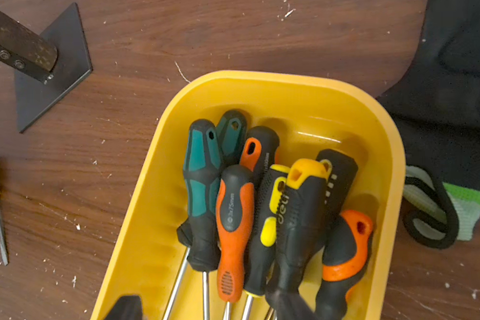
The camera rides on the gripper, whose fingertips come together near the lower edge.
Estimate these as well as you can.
Teleop check — nudging the hand 40 mm forward, would it still be short of the orange-and-black screwdriver at pixel (347, 250)? Answer yes or no.

yes

need to line the fingers up with the storage box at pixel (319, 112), which way, left or right?

Right, I think.

Tell me if the orange-and-black screwdriver at pixel (347, 250) is further right than the fingers. Answer yes or no.

yes

How far is the storage box from me, looking through this camera?

222 mm.

